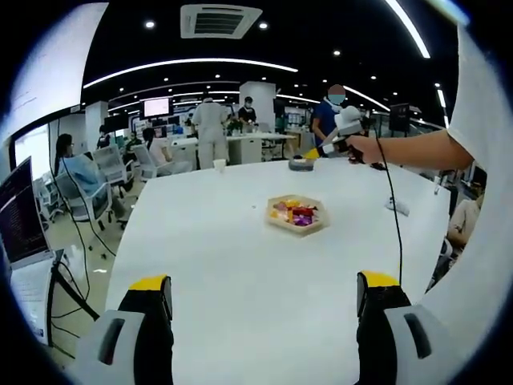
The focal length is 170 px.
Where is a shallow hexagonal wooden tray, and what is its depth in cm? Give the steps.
Position in the image: (323, 222)
Opposite edges: (267, 206), (328, 224)
Size in the image = √((328 - 267)² + (224 - 206)²) = 64 px
Actual size ≈ 21.7 cm
Depth = focal length × actual size / size in the image = 170 × 21.7 / 64 = 57.6 cm
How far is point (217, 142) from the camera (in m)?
2.320
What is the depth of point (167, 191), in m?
0.746
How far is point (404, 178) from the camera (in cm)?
106.1
